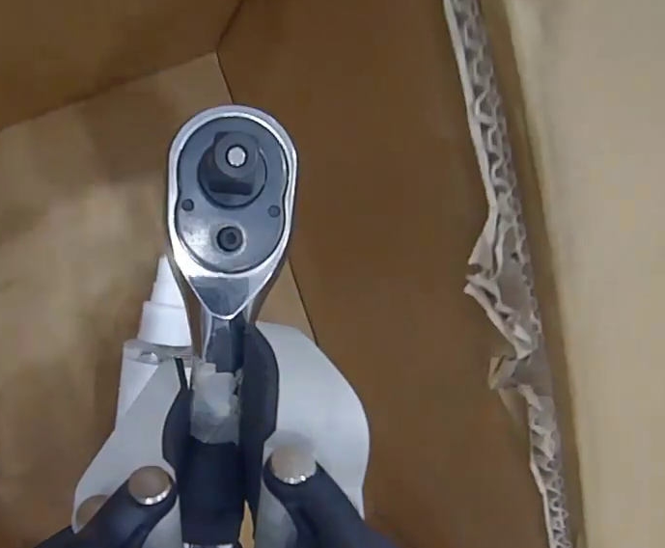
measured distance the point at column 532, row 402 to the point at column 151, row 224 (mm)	182
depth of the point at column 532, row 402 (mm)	147
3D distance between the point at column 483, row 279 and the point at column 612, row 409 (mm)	54
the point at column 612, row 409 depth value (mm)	146
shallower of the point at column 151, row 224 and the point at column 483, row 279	point at column 483, row 279
